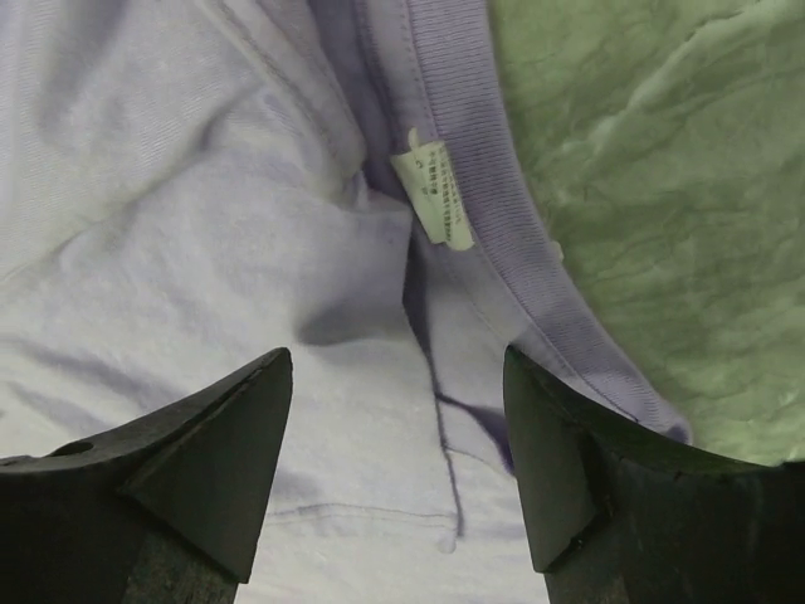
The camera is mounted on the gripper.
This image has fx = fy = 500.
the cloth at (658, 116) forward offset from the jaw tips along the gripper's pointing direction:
1.5 cm.
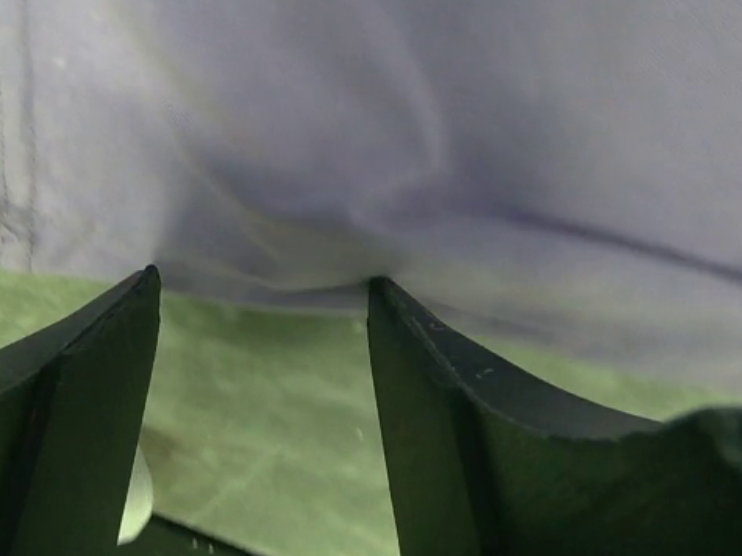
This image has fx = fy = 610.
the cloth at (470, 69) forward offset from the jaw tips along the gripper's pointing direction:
1.9 cm.
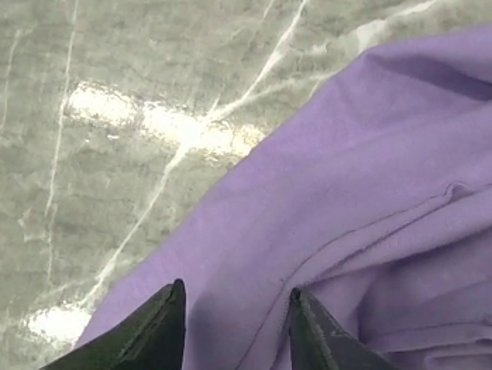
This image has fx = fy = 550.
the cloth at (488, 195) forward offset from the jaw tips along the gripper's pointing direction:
4.4 cm.
